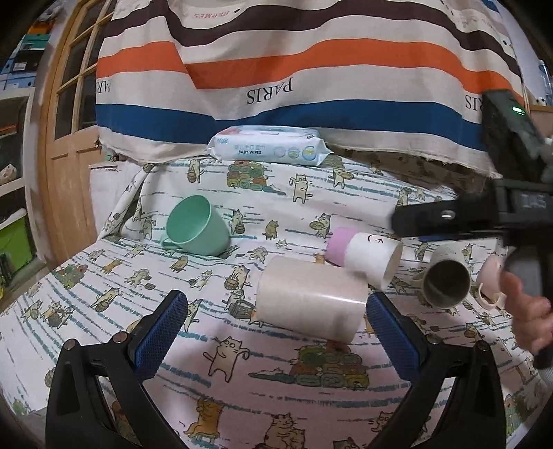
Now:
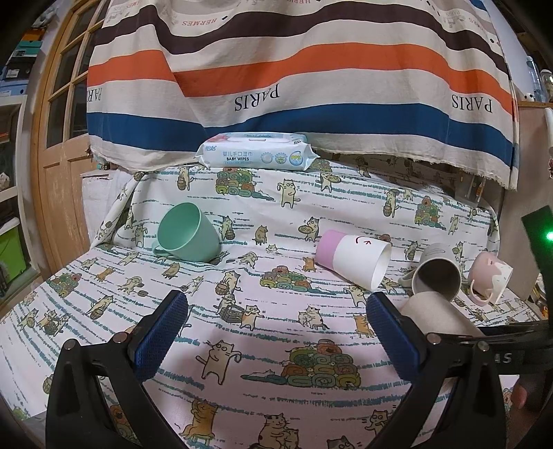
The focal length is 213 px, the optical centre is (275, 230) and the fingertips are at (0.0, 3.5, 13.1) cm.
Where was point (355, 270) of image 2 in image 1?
[365, 268]
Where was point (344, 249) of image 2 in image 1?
[356, 246]
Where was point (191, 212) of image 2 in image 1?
[202, 205]
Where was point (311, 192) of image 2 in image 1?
[323, 187]
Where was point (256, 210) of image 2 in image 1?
[267, 204]
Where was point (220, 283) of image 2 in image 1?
[229, 277]
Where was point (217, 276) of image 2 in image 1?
[226, 270]
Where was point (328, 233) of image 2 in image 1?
[339, 230]
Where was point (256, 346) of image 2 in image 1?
[265, 343]
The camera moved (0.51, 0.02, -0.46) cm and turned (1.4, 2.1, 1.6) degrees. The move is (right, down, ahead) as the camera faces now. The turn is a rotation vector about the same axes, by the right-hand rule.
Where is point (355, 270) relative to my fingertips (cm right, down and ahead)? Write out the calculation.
Same point in image 1: (365, 268)
Lens distortion: small
Corrected for the turn = (365, 268) rotated by (-1.4, -2.1, -1.6) degrees = (357, 270)
Shift in x = 357 - 355 = 2 px, too small to triangulate
Depth ≈ 28.6 cm
Right of the camera ≈ 11.4 cm
Down from the camera ≈ 5.7 cm
From the fingertips = (right, down, depth) - fingertips = (11.4, 5.7, 28.6) - (0.0, 3.5, 13.1) = (11.4, 2.2, 15.5) cm
Is that point where the fingertips would close? no
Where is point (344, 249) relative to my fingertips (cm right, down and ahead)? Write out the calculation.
Same point in image 1: (356, 246)
Lens distortion: small
Corrected for the turn = (356, 246) rotated by (-1.4, -2.1, -1.6) degrees = (348, 249)
Shift in x = 348 - 344 = 4 px, too small to triangulate
Depth ≈ 30.4 cm
Right of the camera ≈ 10.3 cm
Down from the camera ≈ 2.7 cm
From the fingertips = (right, down, depth) - fingertips = (10.3, 2.7, 30.4) - (0.0, 3.5, 13.1) = (10.3, -0.8, 17.3) cm
Is that point where the fingertips would close? no
